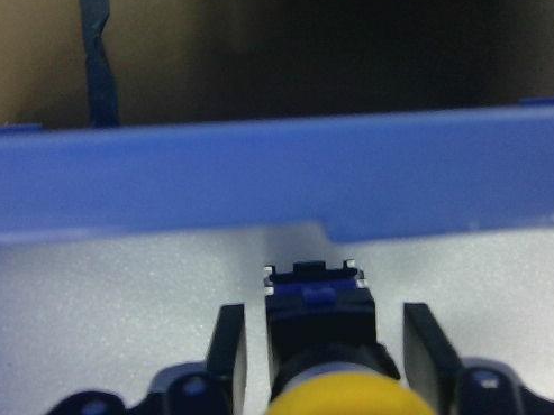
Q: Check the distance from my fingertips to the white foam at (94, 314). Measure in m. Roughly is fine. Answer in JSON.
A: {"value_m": 0.07}
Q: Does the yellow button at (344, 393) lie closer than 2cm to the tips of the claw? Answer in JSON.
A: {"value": false}
